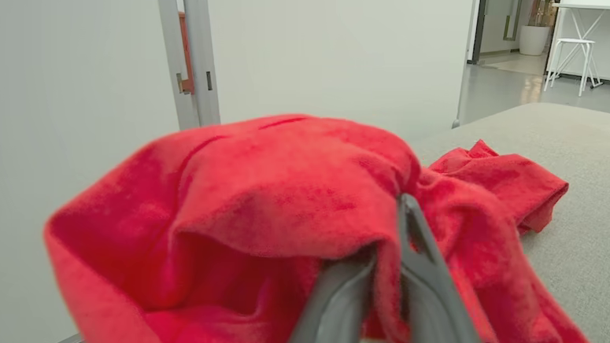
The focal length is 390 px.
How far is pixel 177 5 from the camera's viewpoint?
698 mm

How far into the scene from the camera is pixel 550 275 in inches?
15.29

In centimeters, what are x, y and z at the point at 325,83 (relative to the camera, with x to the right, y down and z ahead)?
(5.2, -21.2, 94.4)

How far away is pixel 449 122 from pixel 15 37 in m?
1.23

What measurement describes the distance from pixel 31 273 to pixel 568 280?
773 mm

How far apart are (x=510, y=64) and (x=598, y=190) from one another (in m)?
4.04

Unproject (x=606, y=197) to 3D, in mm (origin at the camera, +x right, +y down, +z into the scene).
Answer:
(473, 40, 534)

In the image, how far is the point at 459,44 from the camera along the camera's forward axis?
1280mm

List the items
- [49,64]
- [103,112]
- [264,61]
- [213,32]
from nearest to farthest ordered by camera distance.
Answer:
[49,64], [103,112], [213,32], [264,61]

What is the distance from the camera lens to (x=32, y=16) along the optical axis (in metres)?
0.58

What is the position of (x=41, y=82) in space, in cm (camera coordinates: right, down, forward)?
(-37.1, -12.5, 60.8)

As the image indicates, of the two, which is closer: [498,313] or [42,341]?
[498,313]

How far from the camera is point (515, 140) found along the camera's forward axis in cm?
76.9

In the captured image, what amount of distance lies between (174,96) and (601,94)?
332.9 cm

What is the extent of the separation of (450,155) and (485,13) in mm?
4082

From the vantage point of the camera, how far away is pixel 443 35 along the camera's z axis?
1201 millimetres

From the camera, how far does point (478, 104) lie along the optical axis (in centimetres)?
256.4

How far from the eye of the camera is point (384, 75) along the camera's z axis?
107.5 cm

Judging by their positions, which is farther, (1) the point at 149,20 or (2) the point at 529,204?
(1) the point at 149,20

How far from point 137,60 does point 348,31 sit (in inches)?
19.08

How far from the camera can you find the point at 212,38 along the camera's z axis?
2.456 feet

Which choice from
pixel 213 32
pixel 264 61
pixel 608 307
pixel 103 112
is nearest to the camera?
pixel 608 307
